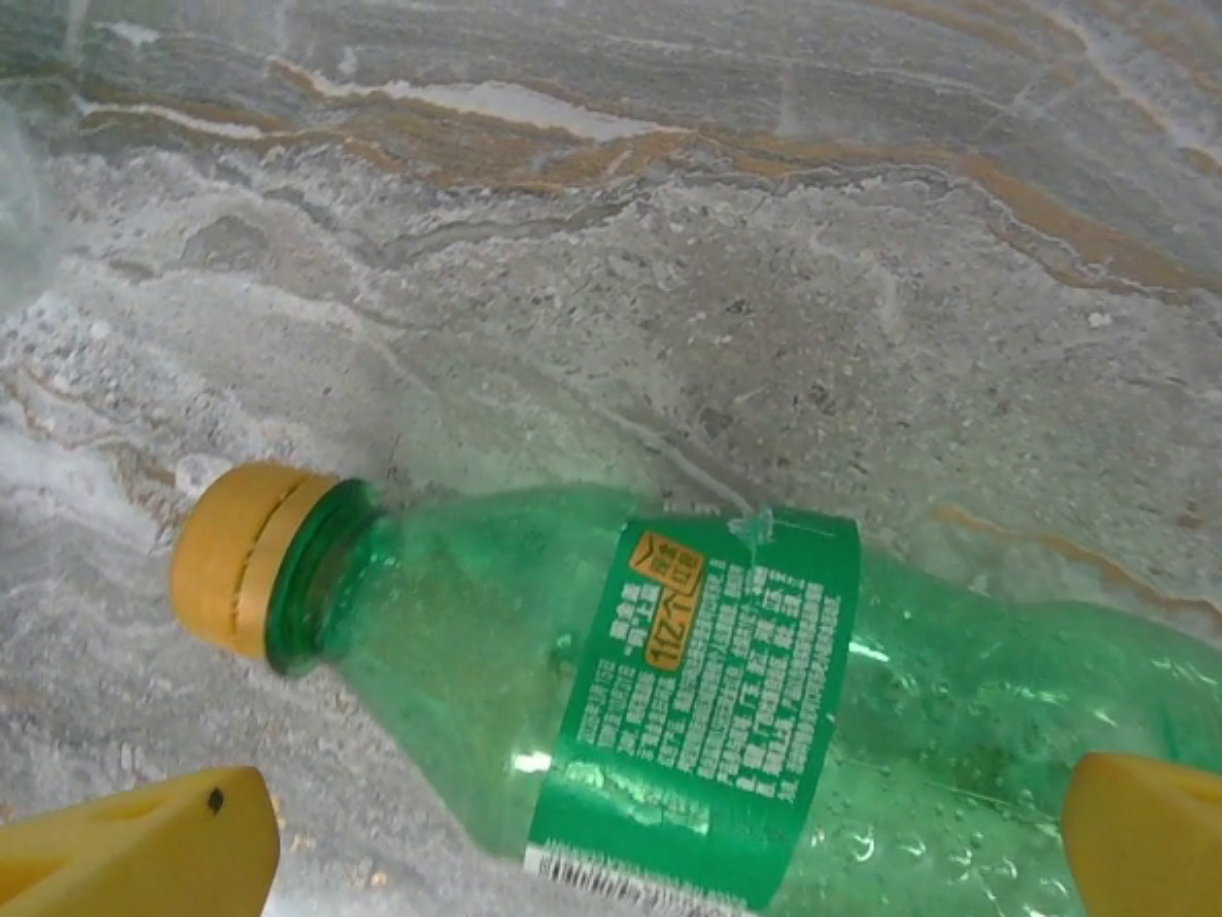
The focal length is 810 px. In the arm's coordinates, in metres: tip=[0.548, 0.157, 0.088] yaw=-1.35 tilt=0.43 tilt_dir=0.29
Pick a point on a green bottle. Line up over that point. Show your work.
Green bottle: at (738, 726)
Going straight down, the gripper lands at: (671, 797)
Error right in the picture ≈ 0.008 m
Error up in the picture ≈ 0.007 m
Picture right, in the arm's axes = (cos(yaw), sin(yaw)) = (cos(-1.35), sin(-1.35)) = (0.219, -0.976)
Picture up, in the arm's axes = (-sin(yaw), cos(yaw)) = (0.976, 0.219)
Move = error right × picture right + error up × picture up = 0.008 × (0.219, -0.976) + 0.007 × (0.976, 0.219) = (0.009, -0.006) m
New position = tip + move = (0.548, 0.157) + (0.009, -0.006) = (0.557, 0.151) m
Length of the move = √(0.009² + (-0.006)²) = 0.011 m
Lined up before moving (within 0.02 m)? 0.011 < 0.02, so yes
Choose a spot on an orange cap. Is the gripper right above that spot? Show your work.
Orange cap: at (235, 536)
Going straight down, the gripper lands at: (671, 797)
Error right in the picture ≈ -0.062 m
Error up in the picture ≈ 0.030 m
Picture right, in the arm's axes = (cos(yaw), sin(yaw)) = (cos(-1.35), sin(-1.35)) = (0.219, -0.976)
Picture up, in the arm's axes = (-sin(yaw), cos(yaw)) = (0.976, 0.219)
Move = error right × picture right + error up × picture up = -0.062 × (0.219, -0.976) + 0.030 × (0.976, 0.219) = (0.016, 0.067) m
New position = tip + move = (0.548, 0.157) + (0.016, 0.067) = (0.564, 0.224) m
Length of the move = √(0.016² + 0.067²) = 0.069 m
Lined up (within 0.02 m)? 0.069 ≥ 0.02, so no
